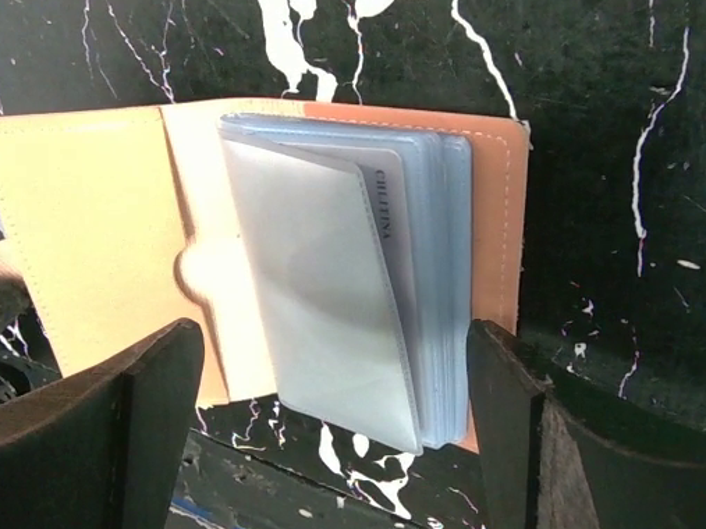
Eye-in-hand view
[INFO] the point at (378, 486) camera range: 23.1 centimeters
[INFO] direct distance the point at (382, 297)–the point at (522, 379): 5.4 centimeters
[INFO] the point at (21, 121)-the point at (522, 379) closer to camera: the point at (522, 379)
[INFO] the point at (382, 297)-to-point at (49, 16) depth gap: 3.8 centimeters
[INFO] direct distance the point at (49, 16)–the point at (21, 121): 4.3 centimeters
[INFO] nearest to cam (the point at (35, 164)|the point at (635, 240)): the point at (635, 240)
